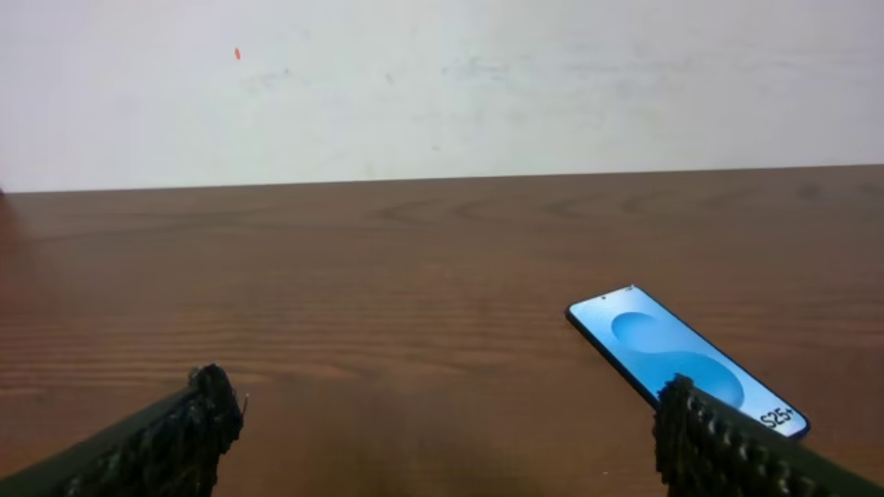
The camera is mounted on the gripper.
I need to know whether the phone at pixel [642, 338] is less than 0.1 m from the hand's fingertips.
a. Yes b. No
b
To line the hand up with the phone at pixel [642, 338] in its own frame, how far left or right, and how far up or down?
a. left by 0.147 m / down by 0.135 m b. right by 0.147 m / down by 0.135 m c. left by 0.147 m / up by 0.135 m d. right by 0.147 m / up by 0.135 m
b
